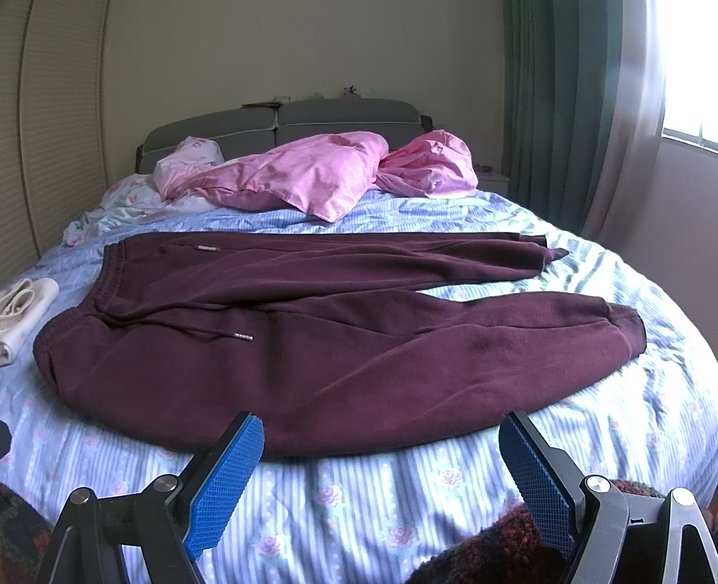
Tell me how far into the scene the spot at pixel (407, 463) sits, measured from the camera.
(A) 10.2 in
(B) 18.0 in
(A)
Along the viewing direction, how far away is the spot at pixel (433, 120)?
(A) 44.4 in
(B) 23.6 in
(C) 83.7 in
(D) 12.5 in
(C)
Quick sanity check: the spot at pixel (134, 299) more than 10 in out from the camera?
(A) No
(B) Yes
(B)
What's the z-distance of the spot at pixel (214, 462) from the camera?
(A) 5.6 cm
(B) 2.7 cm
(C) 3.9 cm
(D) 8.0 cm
(D)
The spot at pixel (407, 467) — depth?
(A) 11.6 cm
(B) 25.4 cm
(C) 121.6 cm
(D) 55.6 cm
(B)
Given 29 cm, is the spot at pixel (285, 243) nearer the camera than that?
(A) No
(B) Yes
(A)
